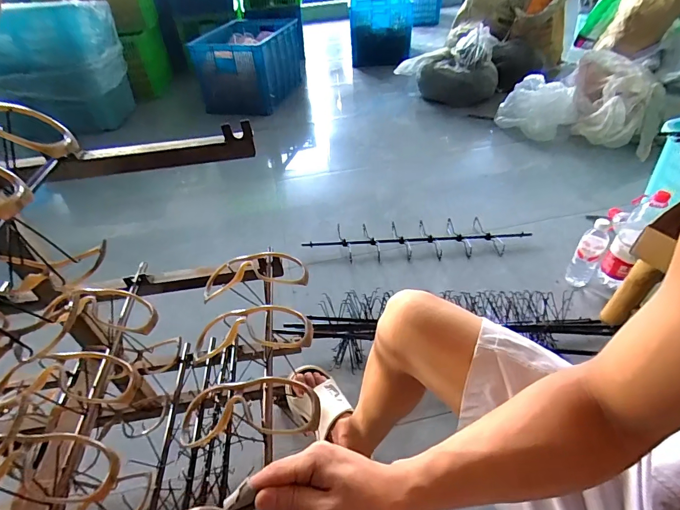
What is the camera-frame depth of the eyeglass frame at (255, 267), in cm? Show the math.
Opposite edges: (205, 287), (307, 270)
Physical size across the view ≈ 13.4 cm
Apparent size = √((307 − 205)² + (287 − 270)²) = 103 px
Focal length ≈ 380 px
Depth = focal length × physical size ÷ apparent size = 380 × 13.4 ÷ 103 = 49.4 cm
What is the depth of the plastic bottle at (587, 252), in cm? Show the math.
Opposite edges: (606, 219), (572, 286)
Physical size across the view ≈ 19.4 cm
Apparent size = √((606 − 572)² + (286 − 219)²) = 75 px
Depth = focal length × physical size ÷ apparent size = 380 × 19.4 ÷ 75 = 98.3 cm
